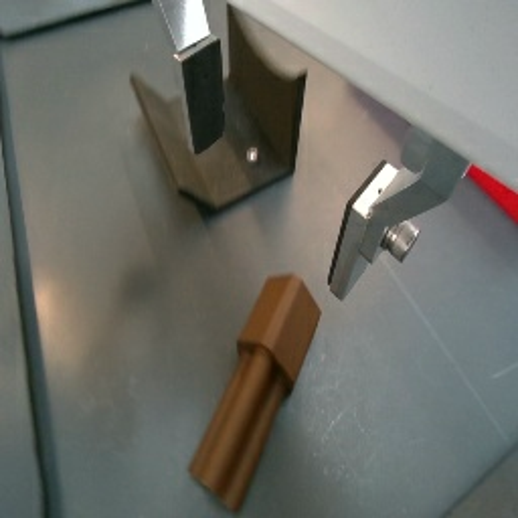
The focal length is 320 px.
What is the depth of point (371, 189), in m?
0.11
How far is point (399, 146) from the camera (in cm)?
30.1
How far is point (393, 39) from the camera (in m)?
0.07
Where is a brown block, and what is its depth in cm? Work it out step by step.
Pixel: (276, 338)
Edges: (231, 379), (282, 400)
Span in pixels = √((282 - 231)² + (400 - 379)²) = 55 px
Physical span ≈ 3.2 cm
Distance = focal length × physical span / span in pixels = 320 × 3.2 / 55 = 18.6 cm
